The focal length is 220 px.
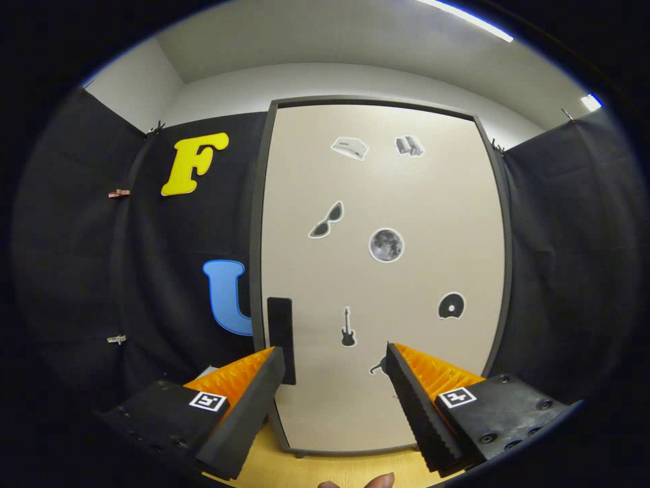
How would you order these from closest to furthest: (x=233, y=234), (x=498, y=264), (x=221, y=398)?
(x=221, y=398)
(x=498, y=264)
(x=233, y=234)

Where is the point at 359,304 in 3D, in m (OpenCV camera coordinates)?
(0.043, 0.086, 0.265)

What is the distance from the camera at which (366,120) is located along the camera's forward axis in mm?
284

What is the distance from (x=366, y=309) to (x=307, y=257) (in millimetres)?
105

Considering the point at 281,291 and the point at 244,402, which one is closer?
the point at 244,402

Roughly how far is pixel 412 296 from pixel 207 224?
677mm

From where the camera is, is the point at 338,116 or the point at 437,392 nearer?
the point at 437,392

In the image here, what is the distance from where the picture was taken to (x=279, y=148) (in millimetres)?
291

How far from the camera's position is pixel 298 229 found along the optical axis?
27.8cm

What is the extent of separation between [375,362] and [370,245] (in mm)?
184

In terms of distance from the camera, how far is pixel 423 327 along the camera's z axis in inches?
10.02

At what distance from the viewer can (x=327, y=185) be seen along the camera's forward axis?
0.280 meters

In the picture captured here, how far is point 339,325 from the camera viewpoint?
0.264 m

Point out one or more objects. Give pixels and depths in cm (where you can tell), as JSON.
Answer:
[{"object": "pale wood table", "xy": [336, 468]}, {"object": "cabinet door", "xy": [383, 271], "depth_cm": 26.5}]

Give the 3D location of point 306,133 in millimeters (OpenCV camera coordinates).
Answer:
(-29, -186, 290)

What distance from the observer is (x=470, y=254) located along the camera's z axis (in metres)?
0.255

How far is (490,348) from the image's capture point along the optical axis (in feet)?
0.786

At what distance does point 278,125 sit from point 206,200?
52.2cm
